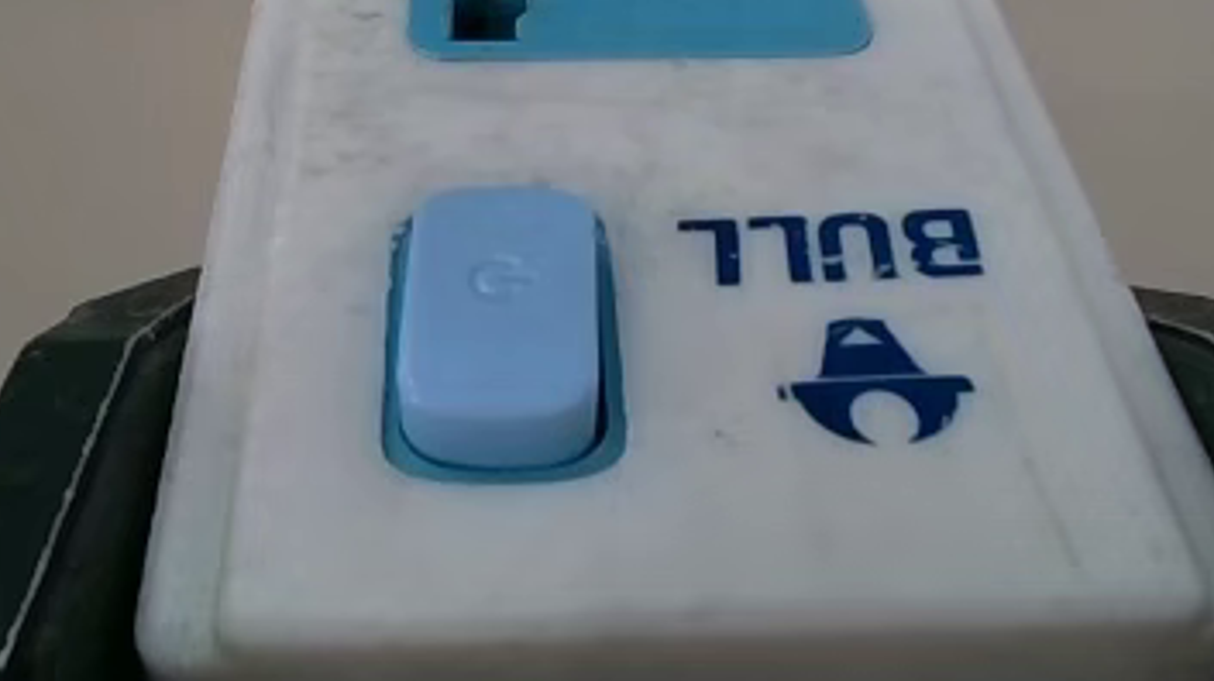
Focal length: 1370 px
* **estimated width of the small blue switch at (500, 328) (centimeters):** 1
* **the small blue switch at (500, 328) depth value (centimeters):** 7
